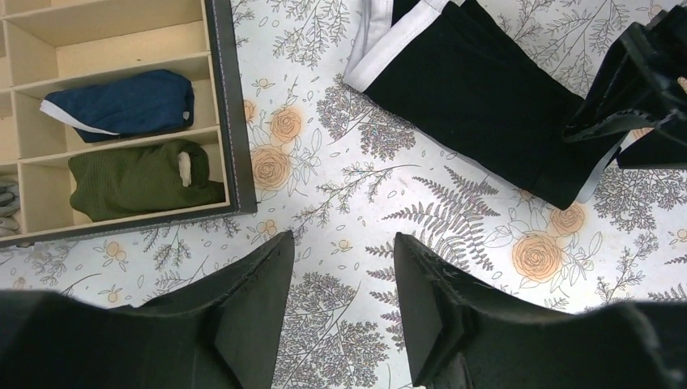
the underwear camera depth:
11.3 in.
required jaw opening for the rolled blue garment:
1.7 in.
